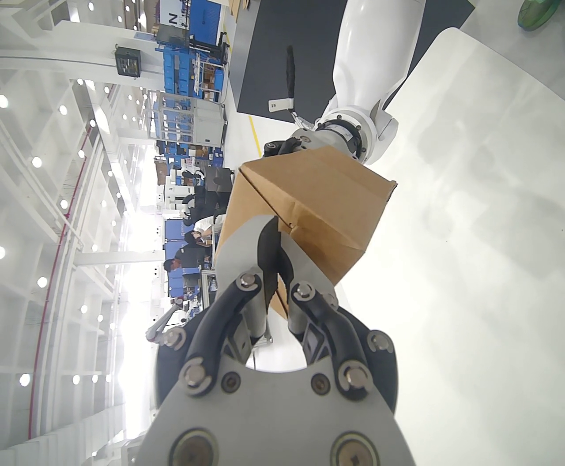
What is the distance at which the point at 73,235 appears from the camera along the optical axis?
4.728 meters

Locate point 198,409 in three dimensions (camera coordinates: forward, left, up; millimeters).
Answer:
(50, 19, -43)

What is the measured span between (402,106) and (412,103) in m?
0.024

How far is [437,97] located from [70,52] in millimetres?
7849

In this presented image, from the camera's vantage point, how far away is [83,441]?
157.16 inches

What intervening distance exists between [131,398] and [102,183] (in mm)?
5951

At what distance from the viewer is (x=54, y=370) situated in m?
3.876

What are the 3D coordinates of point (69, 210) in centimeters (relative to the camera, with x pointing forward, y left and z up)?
(482.5, 499.1, 62.6)

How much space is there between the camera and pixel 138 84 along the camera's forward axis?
547.0cm

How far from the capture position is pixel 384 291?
535 millimetres

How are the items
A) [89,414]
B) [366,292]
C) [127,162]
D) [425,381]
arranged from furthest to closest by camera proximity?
[127,162], [89,414], [366,292], [425,381]

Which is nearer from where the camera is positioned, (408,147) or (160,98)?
(408,147)

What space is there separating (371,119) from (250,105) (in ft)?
2.968

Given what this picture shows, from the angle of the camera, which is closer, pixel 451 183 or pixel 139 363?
pixel 451 183

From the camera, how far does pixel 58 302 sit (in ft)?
13.911

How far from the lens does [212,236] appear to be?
3.261 metres

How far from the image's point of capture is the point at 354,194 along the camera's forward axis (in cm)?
13.3

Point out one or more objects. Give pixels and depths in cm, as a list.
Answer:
- carton [318, 199]: 12.0 cm
